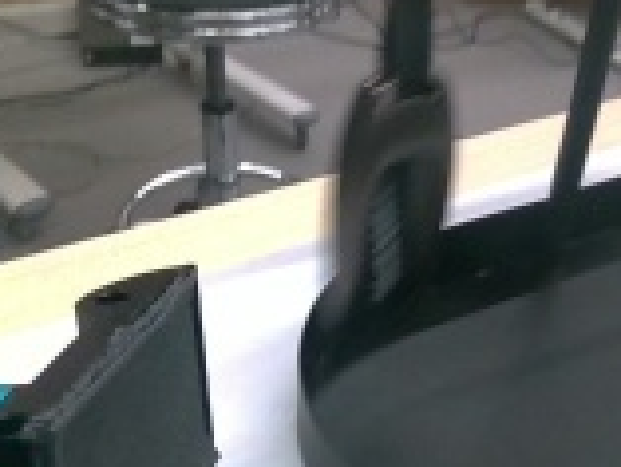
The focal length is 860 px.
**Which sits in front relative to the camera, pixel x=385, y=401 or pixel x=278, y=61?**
Pixel x=385, y=401, I think.

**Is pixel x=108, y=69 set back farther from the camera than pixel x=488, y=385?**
Yep

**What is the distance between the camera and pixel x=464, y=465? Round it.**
Its depth is about 28 cm.

